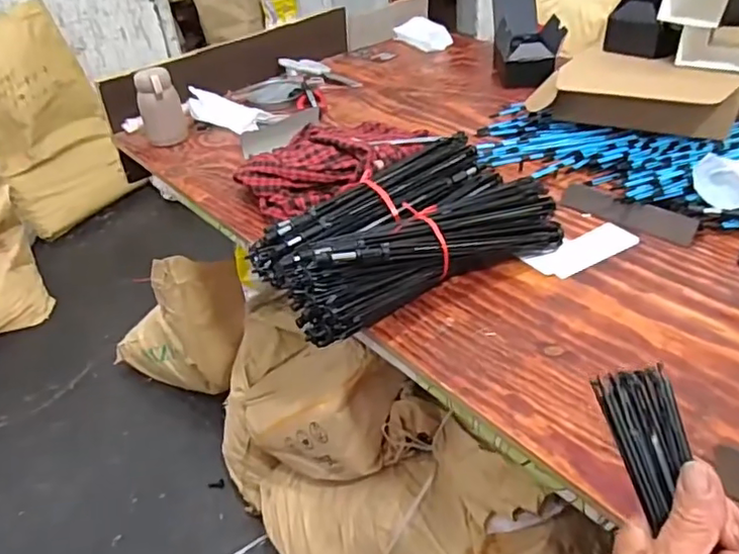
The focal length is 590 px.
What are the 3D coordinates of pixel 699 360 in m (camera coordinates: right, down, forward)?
(0.334, 0.085, 0.619)

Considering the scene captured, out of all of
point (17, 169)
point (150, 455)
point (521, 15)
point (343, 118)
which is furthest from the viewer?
point (17, 169)

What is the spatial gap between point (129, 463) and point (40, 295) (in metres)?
0.925

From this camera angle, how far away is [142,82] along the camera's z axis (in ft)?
3.642

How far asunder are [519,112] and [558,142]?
19.2 centimetres

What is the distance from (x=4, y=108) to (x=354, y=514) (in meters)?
2.367

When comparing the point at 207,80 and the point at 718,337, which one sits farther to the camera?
the point at 207,80

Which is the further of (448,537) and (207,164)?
(207,164)

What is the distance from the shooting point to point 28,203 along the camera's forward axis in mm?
2553

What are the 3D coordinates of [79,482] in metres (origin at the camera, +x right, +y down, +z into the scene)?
(-0.743, 0.526, 1.479)

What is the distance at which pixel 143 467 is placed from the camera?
1482mm

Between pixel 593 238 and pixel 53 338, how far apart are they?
1823 millimetres

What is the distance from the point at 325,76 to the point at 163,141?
1.449 ft

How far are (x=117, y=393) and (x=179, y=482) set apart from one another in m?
0.432

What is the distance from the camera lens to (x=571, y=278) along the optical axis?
29.05 inches

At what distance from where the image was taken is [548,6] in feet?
6.527

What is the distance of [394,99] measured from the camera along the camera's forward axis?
1.273 meters

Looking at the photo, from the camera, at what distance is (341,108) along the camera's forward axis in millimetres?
1260

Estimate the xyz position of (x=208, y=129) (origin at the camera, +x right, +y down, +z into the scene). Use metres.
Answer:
(-0.339, -0.310, 1.232)

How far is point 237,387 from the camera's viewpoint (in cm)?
126.8

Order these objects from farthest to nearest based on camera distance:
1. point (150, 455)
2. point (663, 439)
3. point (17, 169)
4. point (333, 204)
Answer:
1. point (17, 169)
2. point (150, 455)
3. point (333, 204)
4. point (663, 439)

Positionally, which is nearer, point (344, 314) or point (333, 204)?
point (344, 314)

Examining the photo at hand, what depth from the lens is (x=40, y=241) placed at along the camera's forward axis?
257.8cm
